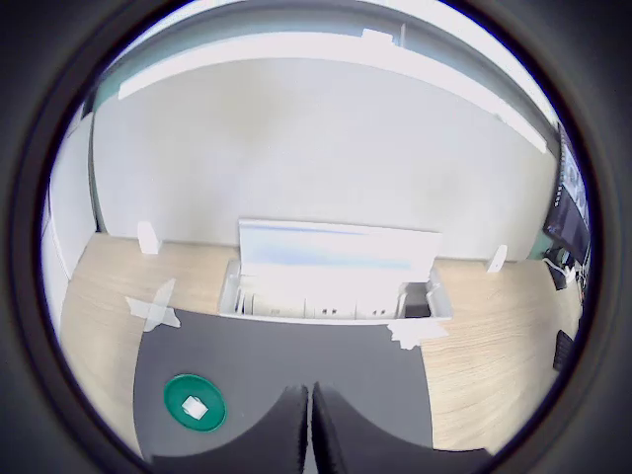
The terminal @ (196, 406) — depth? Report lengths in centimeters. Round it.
22
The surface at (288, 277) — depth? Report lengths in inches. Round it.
17
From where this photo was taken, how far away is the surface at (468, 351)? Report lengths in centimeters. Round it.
33
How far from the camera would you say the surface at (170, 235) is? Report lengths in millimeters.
412
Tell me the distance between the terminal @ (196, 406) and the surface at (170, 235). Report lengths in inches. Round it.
12
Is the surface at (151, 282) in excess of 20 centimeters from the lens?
yes
